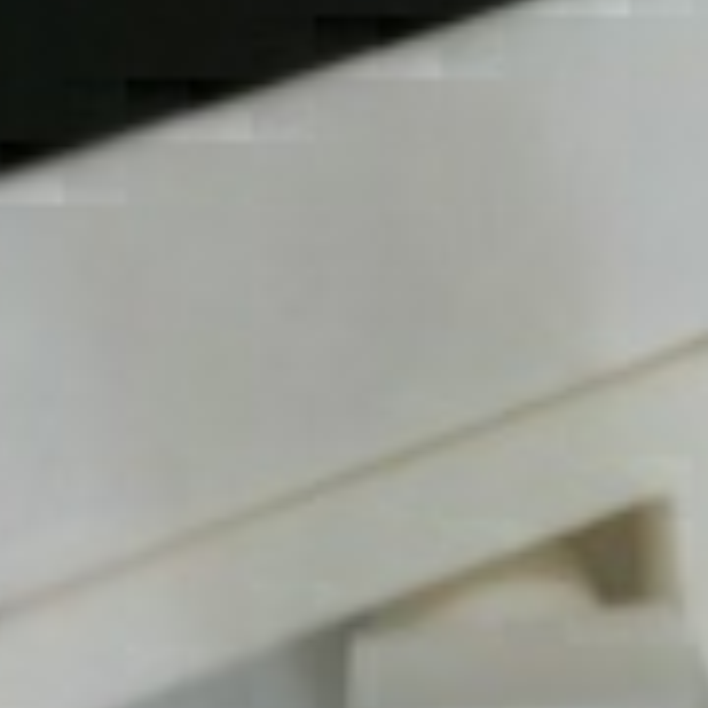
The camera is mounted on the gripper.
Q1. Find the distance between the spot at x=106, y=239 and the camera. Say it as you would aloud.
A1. Five inches

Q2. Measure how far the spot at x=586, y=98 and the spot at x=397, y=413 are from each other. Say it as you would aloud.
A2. One inch

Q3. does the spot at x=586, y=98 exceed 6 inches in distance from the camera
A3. No

